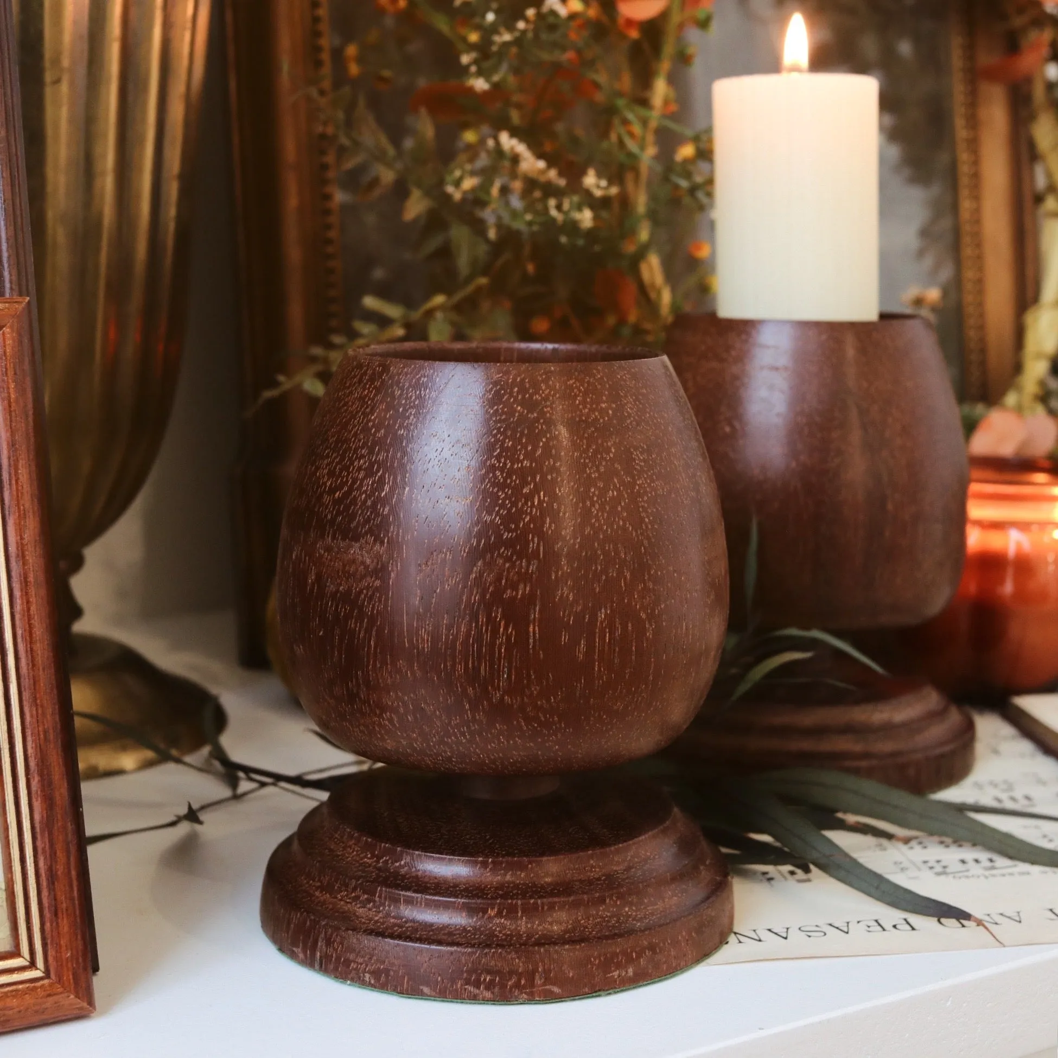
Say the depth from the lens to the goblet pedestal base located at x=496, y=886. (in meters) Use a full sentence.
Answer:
The camera is separated from the goblet pedestal base located at x=496, y=886 by 0.513 m.
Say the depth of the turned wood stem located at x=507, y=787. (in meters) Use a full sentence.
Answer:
The camera is separated from the turned wood stem located at x=507, y=787 by 0.545 m.
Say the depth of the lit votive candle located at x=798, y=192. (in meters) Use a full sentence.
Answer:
The camera is separated from the lit votive candle located at x=798, y=192 by 0.627 m.
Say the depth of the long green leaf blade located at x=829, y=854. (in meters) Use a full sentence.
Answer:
The camera is separated from the long green leaf blade located at x=829, y=854 by 0.562 m.
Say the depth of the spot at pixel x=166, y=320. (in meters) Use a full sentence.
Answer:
The camera is separated from the spot at pixel x=166, y=320 by 0.668 m.
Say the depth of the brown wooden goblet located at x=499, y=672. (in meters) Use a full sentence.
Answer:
The camera is separated from the brown wooden goblet located at x=499, y=672 by 0.497 m.
